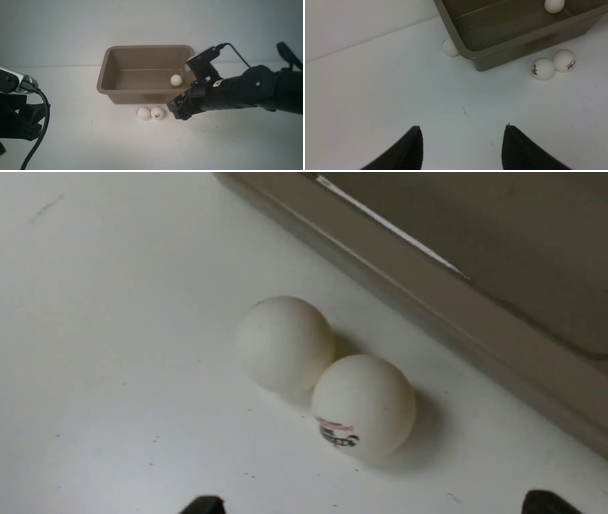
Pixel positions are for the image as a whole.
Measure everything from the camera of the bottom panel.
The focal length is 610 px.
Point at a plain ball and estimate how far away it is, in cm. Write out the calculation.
Pixel: (284, 343)
Edge pixels: (243, 317), (324, 370)
Apparent size = sqrt((324 - 243)^2 + (370 - 317)^2) = 97 px
Real size ≈ 3.9 cm
Depth = focal length * real size / apparent size = 610 * 3.9 / 97 = 24.5 cm
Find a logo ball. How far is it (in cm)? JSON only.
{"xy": [363, 407], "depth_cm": 22.3}
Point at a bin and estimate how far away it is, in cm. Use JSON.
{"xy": [480, 343], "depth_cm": 17.3}
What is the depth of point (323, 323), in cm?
24.6
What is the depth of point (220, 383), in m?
0.270
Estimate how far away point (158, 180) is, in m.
0.321
